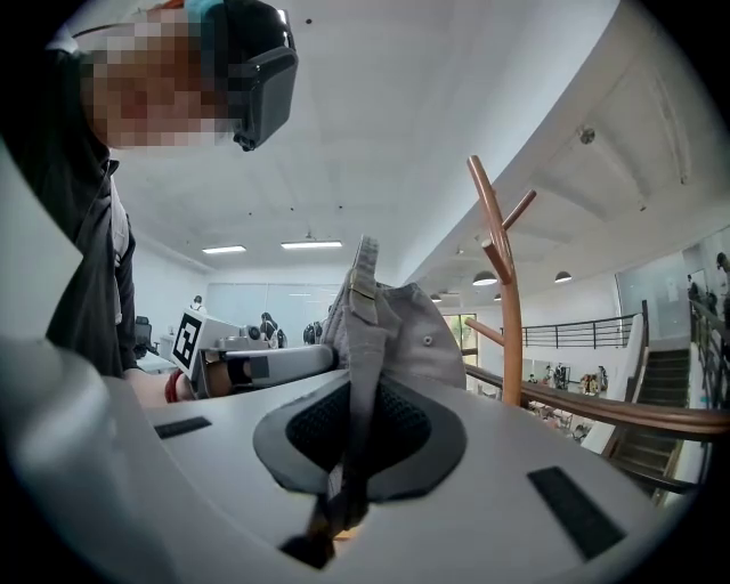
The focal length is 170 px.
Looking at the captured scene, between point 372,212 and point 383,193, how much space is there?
1.943 feet

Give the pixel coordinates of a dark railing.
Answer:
[616,405]

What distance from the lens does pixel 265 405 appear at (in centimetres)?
5.9

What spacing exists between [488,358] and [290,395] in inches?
305.08

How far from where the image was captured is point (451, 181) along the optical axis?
1358 mm

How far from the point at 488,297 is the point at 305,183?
22.511ft

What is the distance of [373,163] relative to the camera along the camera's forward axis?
7.683 feet

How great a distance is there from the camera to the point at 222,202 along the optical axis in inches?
106.74

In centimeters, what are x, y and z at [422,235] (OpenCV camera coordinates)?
(75.9, -73.2, 221.3)

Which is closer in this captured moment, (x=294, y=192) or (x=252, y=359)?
(x=252, y=359)

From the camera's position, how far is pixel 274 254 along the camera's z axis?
4.512m

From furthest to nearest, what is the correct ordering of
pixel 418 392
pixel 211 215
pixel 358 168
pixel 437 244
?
pixel 211 215, pixel 358 168, pixel 437 244, pixel 418 392

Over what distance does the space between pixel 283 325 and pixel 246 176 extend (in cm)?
325.1

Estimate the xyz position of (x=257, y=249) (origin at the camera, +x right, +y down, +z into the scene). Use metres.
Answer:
(-3.078, -1.149, 4.360)

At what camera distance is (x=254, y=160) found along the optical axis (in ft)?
6.636

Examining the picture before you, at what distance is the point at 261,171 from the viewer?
226.3cm

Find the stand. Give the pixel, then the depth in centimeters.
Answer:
(504, 274), 23.6 centimeters

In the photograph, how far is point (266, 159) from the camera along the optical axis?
6.740 feet

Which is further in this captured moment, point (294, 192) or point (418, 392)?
point (294, 192)
